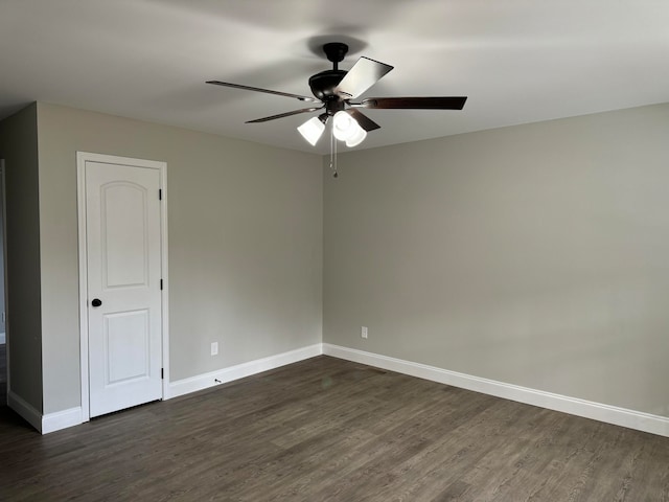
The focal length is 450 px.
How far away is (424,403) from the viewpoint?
12.9 ft

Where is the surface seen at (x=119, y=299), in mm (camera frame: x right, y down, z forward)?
(-1786, 404, 3701)

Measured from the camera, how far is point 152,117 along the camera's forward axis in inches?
145

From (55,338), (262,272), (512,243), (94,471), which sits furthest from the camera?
(262,272)

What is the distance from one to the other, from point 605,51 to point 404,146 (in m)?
2.45

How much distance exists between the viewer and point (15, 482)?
8.71ft

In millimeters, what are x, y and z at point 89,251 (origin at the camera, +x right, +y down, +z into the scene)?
(-1930, 4, 3504)

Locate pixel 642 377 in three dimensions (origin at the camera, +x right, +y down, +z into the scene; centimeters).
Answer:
(235, 96, 339)

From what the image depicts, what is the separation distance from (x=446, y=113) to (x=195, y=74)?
6.27 feet

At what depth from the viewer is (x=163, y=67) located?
101 inches

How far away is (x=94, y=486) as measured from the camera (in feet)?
8.59

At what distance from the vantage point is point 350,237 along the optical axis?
524 cm

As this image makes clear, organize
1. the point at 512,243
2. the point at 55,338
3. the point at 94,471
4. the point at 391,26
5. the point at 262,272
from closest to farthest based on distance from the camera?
1. the point at 391,26
2. the point at 94,471
3. the point at 55,338
4. the point at 512,243
5. the point at 262,272

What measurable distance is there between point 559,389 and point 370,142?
2915 millimetres

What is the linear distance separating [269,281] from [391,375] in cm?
166

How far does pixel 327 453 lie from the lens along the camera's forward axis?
3.04 meters

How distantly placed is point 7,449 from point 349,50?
3435 millimetres

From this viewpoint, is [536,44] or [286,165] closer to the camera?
[536,44]

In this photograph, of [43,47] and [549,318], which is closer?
[43,47]

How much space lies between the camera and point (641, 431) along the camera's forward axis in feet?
11.0

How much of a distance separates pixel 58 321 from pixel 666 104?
4.80m

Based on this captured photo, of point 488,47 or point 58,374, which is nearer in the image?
point 488,47

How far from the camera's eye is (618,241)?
3.48 m
